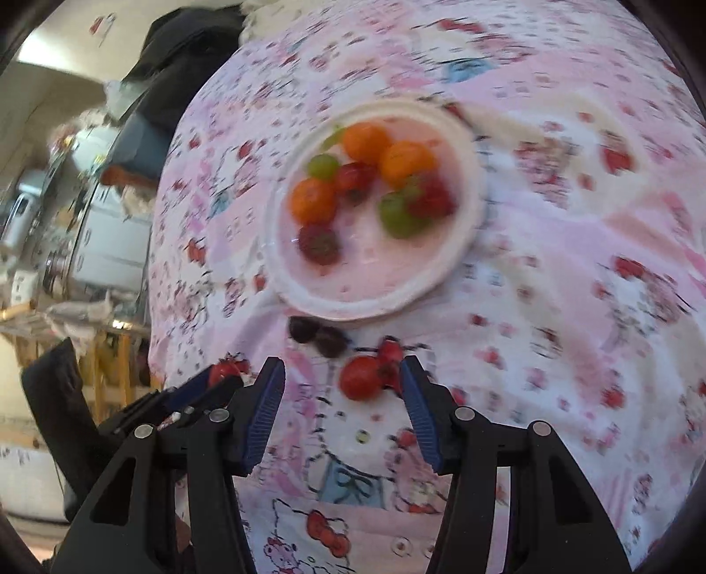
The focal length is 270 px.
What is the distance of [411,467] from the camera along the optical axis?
141mm

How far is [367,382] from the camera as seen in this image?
16.6cm

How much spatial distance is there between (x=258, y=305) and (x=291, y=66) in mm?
393

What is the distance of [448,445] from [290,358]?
178 mm

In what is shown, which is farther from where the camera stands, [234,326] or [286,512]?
[234,326]

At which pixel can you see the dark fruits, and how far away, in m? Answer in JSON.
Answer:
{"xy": [320, 337], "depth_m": 0.198}

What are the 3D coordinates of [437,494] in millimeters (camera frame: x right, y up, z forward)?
(58, -122, 125)

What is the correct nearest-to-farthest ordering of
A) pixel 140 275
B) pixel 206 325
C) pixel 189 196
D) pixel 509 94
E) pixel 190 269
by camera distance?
pixel 509 94
pixel 206 325
pixel 190 269
pixel 189 196
pixel 140 275

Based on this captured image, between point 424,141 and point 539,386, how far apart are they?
194 millimetres

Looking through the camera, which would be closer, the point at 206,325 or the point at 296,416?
the point at 296,416

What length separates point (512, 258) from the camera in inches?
5.29

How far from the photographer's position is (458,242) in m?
0.150

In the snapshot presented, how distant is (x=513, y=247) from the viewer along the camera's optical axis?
0.134 meters

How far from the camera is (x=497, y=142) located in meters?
0.152

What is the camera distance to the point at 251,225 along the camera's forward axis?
0.277 m

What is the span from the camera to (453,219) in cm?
16.6

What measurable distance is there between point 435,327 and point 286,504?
0.601 ft

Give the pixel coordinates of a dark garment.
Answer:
(185, 49)

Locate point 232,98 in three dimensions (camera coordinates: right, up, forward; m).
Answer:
(-0.207, 0.369, 0.387)
